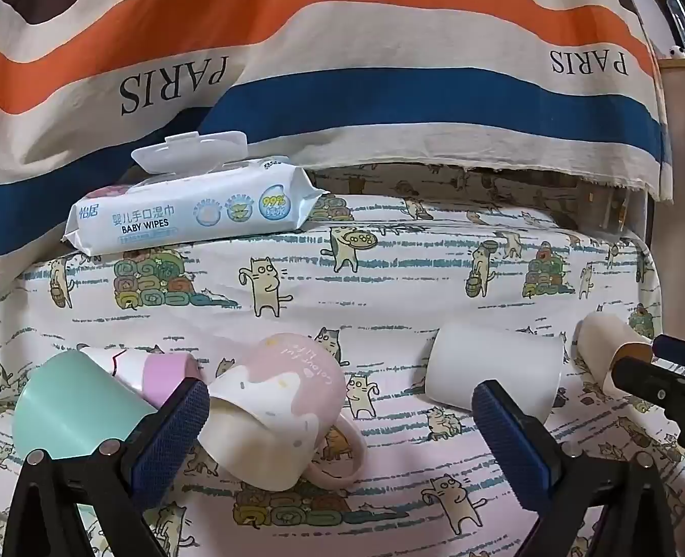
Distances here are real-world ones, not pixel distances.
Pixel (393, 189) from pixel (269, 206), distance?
Around 22.8 cm.
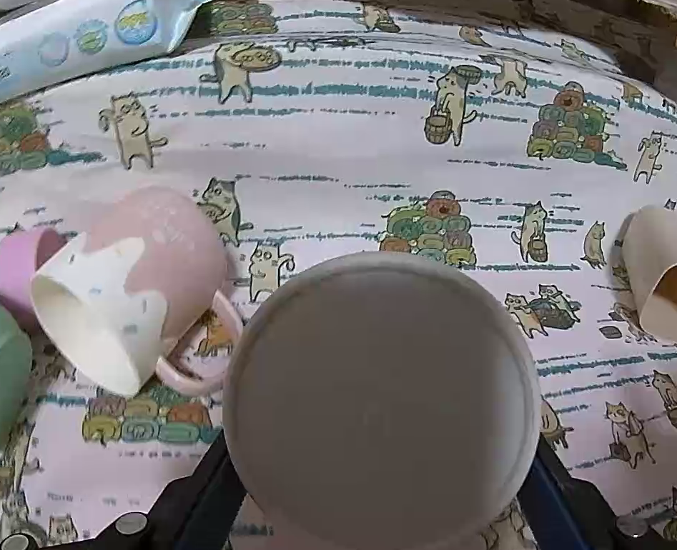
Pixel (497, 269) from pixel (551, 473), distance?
Around 25.7 cm.
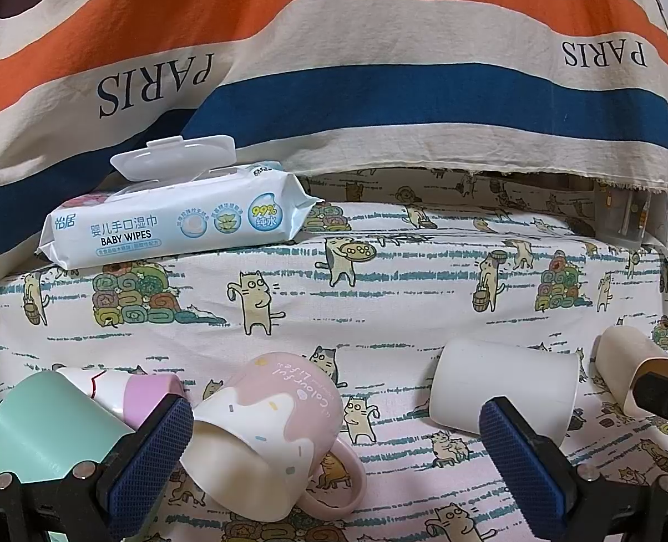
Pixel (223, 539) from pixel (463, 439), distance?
Around 20.0 cm.
